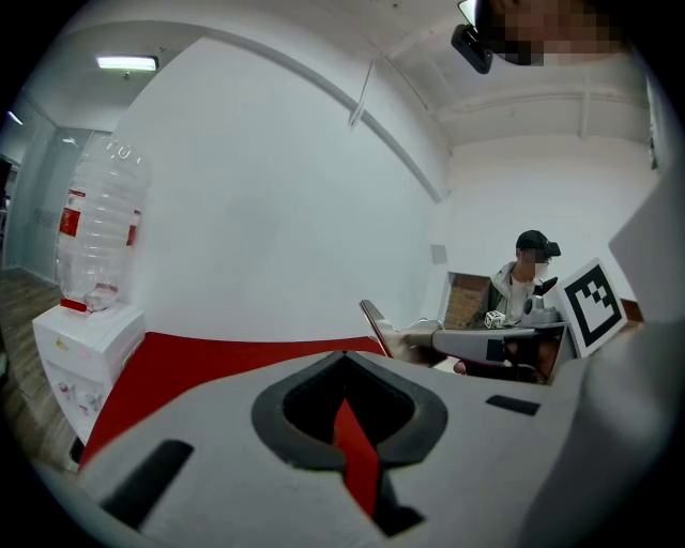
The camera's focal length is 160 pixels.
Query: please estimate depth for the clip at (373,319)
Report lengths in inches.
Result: 8.2in
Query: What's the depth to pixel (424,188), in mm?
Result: 1358mm
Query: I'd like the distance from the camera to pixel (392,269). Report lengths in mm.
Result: 1145mm
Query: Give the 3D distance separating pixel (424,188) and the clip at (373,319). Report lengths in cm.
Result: 162.7cm
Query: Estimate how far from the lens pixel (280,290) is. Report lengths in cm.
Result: 67.1cm
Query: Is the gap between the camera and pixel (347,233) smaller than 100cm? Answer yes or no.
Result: Yes
